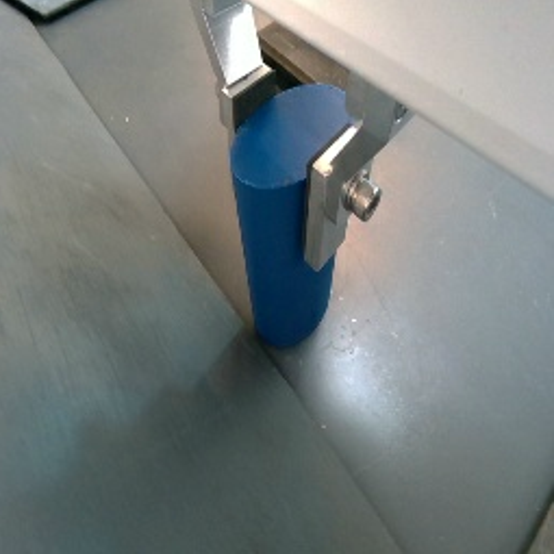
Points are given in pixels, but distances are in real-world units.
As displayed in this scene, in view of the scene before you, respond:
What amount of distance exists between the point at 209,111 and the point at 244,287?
0.135 m

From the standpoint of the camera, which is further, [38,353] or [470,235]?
[470,235]

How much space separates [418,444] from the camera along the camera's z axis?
178 millimetres

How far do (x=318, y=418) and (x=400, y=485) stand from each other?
1.86 inches

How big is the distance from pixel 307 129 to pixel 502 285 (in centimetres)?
16.2

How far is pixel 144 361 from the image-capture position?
0.136 meters

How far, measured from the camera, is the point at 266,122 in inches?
5.22

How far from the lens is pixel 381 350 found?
0.653 feet

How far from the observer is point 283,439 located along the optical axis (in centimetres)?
15.4

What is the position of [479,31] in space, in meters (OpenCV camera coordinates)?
(0.036, -0.033, 0.061)

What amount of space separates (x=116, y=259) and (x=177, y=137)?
5.26 inches

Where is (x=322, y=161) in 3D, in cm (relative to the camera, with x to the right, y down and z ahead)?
(1.5, -2.8, 11.0)

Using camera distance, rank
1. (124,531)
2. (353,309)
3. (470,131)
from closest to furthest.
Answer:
(470,131) → (124,531) → (353,309)

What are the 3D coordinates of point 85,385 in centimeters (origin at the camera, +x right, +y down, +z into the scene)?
(-6.6, 2.8, 11.5)

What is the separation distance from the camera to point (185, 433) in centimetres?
12.6

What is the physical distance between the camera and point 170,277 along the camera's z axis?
0.602ft

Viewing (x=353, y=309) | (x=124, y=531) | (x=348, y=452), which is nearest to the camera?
(x=124, y=531)

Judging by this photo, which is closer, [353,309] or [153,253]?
[153,253]

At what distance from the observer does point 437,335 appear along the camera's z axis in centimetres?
20.2

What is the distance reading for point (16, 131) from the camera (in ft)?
0.629

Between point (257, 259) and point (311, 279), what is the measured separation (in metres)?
0.030

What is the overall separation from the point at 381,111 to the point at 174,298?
120 mm

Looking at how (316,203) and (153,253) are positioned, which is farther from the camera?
(153,253)
